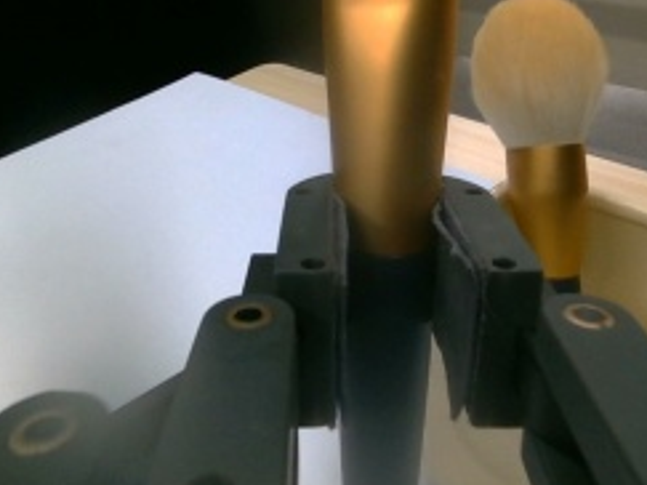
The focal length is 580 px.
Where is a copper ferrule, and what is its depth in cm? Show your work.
Pixel: (390, 14)
Opposite edges: (331, 105), (448, 105)
Size in pixels = 448 - 331 = 117 px
Physical size ≈ 1.7 cm
Distance = focal length * physical size / size in pixels = 580 * 1.7 / 117 = 8.4 cm
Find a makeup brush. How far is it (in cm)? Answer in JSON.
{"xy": [539, 57], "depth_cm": 18.1}
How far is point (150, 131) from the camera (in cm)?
53.8
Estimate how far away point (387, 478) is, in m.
0.11
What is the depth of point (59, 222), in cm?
42.9
